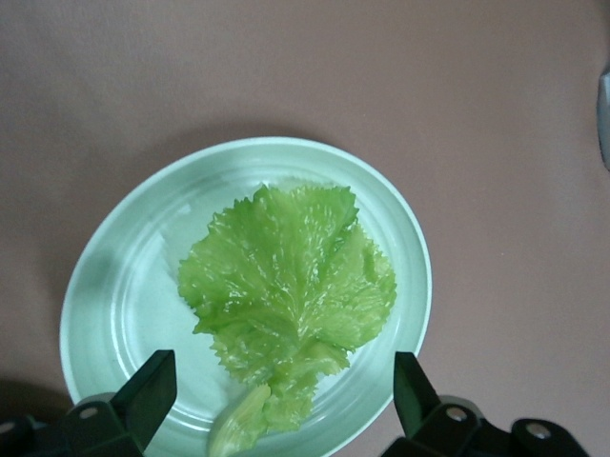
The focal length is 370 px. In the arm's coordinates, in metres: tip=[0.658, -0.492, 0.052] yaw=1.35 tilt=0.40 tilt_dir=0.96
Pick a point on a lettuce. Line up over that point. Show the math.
Lettuce: pixel (285, 306)
Spot straight below the gripper: (260, 328)
Gap right in the picture ≈ 0.015 m
Gap up in the picture ≈ 0.011 m
Picture right, in the arm's axes = (cos(yaw), sin(yaw)) = (cos(1.35), sin(1.35)) = (0.219, 0.976)
Picture up, in the arm's axes = (-sin(yaw), cos(yaw)) = (-0.976, 0.219)
Move = gap right × picture right + gap up × picture up = 0.015 × (0.219, 0.976) + 0.011 × (-0.976, 0.219) = (-0.007, 0.017) m
New position = tip + move = (0.658, -0.492) + (-0.007, 0.017) = (0.651, -0.475) m
Length of the move = √((-0.007)² + 0.017²) = 0.018 m
Lined up already (within 0.02 m)? 0.018 < 0.02, so yes
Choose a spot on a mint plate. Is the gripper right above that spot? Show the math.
Mint plate: pixel (106, 286)
Spot straight below the gripper: (260, 328)
Gap right in the picture ≈ -0.072 m
Gap up in the picture ≈ 0.036 m
Picture right, in the arm's axes = (cos(yaw), sin(yaw)) = (cos(1.35), sin(1.35)) = (0.219, 0.976)
Picture up, in the arm's axes = (-sin(yaw), cos(yaw)) = (-0.976, 0.219)
Move = gap right × picture right + gap up × picture up = -0.072 × (0.219, 0.976) + 0.036 × (-0.976, 0.219) = (-0.051, -0.062) m
New position = tip + move = (0.658, -0.492) + (-0.051, -0.062) = (0.607, -0.554) m
Length of the move = √((-0.051)² + (-0.062)²) = 0.080 m
Lined up (within 0.02 m)? 0.080 ≥ 0.02, so no
